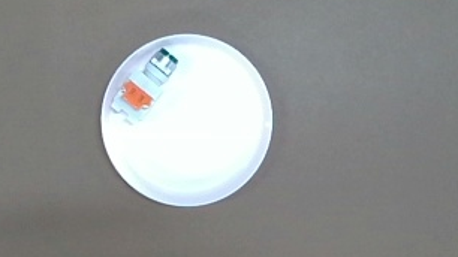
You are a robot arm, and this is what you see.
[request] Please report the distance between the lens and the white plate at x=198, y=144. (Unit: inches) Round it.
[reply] 25 inches
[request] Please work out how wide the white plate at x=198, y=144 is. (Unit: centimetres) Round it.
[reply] 18 centimetres
